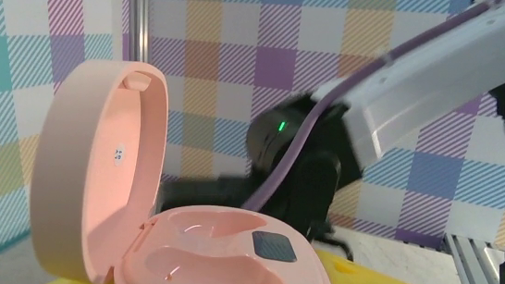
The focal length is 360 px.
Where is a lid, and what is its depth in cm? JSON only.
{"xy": [70, 187], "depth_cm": 5.6}
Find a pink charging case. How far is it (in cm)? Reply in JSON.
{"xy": [218, 282], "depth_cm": 6.6}
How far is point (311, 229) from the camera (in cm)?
26.3
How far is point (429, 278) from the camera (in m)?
0.601
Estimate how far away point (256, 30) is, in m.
0.788
